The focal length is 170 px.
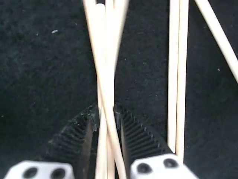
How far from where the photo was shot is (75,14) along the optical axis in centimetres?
10.9

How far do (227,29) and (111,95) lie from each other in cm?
9.1

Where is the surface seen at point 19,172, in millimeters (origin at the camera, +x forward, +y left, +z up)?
(70, 40, -35)

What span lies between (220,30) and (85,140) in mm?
112

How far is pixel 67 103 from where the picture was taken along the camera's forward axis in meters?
0.119

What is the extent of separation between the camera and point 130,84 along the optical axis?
0.391ft

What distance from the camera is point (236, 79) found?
12.2cm

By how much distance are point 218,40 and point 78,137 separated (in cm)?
11.1

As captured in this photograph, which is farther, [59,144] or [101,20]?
[101,20]

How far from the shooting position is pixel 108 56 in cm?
11.3

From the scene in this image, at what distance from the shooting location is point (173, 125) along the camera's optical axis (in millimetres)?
126

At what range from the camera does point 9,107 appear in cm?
11.8

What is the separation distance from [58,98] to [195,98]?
99mm

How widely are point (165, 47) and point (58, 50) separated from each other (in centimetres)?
7.2

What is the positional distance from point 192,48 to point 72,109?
0.094 m

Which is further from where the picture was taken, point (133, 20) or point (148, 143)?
point (133, 20)

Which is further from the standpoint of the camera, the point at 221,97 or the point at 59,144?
the point at 221,97

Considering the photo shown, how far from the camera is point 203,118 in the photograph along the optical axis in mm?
127

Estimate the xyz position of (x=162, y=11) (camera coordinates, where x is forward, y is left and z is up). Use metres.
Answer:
(0.111, -0.029, 0.049)

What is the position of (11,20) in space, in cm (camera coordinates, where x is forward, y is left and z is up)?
(10.7, 6.7, 4.2)

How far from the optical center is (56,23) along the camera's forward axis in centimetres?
10.9
